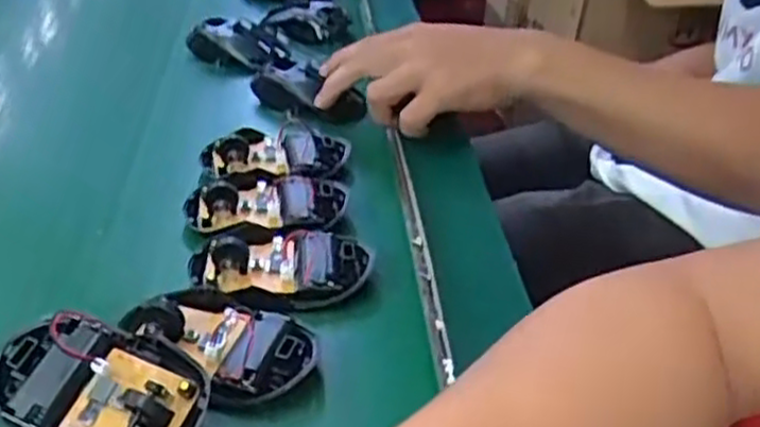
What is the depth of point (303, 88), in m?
0.60
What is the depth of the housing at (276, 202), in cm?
47.8
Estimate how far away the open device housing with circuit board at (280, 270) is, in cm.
42.6
